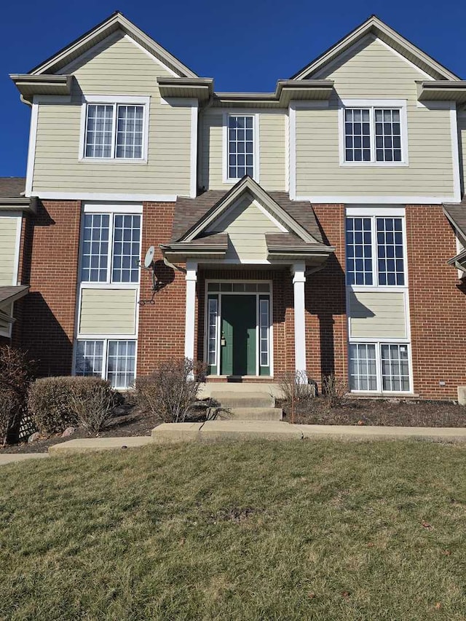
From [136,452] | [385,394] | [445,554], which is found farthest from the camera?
[385,394]

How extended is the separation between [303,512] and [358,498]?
68 centimetres

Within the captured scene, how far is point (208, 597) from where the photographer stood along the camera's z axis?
320 centimetres

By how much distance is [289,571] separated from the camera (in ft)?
11.6

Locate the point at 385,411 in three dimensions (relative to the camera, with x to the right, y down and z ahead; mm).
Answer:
(3193, 2119, 10086)

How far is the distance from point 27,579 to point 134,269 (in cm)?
1032

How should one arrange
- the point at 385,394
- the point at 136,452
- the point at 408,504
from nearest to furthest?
the point at 408,504
the point at 136,452
the point at 385,394

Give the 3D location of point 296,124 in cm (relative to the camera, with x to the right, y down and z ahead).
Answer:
(180, -526, 1364)

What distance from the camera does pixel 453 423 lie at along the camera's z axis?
8.92 m

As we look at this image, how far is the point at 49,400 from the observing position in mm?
9055

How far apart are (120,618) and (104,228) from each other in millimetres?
11529

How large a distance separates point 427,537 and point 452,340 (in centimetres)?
975

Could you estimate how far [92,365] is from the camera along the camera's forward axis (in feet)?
42.3

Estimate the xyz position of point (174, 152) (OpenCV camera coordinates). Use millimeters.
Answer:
(-1647, -4440, 13539)

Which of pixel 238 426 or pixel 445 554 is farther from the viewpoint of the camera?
pixel 238 426

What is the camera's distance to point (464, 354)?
1274 cm

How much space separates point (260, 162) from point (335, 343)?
5697mm

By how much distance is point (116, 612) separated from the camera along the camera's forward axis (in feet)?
10.0

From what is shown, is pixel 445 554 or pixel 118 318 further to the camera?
pixel 118 318

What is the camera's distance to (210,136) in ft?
46.4

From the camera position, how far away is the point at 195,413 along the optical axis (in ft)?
29.9

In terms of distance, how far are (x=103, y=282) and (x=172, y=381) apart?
17.9 feet

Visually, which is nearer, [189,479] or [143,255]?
[189,479]
